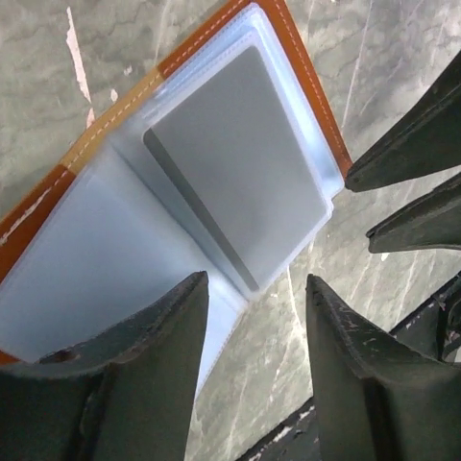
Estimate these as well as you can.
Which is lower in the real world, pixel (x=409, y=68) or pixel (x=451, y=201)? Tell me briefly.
Of pixel (x=409, y=68) and pixel (x=451, y=201), pixel (x=409, y=68) is lower.

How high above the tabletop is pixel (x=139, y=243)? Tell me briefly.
Relative to the tabletop, the height of pixel (x=139, y=243) is 15 mm.

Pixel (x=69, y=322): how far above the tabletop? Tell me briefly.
Relative to the tabletop, the height of pixel (x=69, y=322) is 20 mm.

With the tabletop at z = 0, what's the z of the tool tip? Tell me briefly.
The fingertips are 33 mm off the tabletop.

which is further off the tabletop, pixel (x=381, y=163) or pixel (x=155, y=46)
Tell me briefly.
Of pixel (x=381, y=163) and pixel (x=155, y=46), pixel (x=381, y=163) is higher.

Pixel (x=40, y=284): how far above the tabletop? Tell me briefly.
Relative to the tabletop, the height of pixel (x=40, y=284) is 16 mm.

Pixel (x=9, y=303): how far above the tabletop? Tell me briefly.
Relative to the tabletop, the height of pixel (x=9, y=303) is 17 mm.

